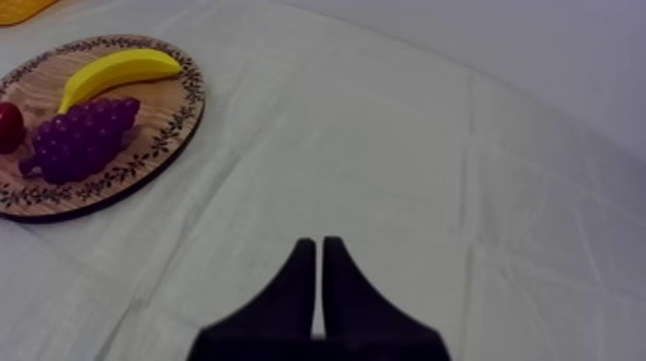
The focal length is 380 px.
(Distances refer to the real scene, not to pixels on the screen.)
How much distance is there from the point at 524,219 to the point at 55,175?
478 millimetres

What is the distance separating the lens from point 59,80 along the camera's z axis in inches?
14.82

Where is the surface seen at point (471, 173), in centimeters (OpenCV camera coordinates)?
(15.8, -1.0, 41.1)

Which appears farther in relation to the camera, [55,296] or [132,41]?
[132,41]

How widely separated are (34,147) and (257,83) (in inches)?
10.65

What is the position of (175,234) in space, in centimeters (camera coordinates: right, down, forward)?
(-13.0, 4.3, 28.5)

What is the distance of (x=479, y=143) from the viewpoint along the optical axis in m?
0.453

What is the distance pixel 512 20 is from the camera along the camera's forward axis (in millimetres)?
524

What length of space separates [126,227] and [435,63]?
1.651ft

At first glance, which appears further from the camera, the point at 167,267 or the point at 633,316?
the point at 633,316

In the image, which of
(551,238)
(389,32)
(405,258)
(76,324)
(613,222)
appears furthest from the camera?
(389,32)

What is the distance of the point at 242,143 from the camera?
14.55 inches

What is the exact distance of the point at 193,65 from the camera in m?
0.425

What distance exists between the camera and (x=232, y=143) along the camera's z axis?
36.7cm

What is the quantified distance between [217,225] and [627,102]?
70.6 centimetres

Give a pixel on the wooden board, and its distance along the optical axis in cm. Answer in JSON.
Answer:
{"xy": [163, 134], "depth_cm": 34.4}

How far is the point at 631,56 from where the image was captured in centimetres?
48.6

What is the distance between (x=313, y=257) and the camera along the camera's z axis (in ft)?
0.343
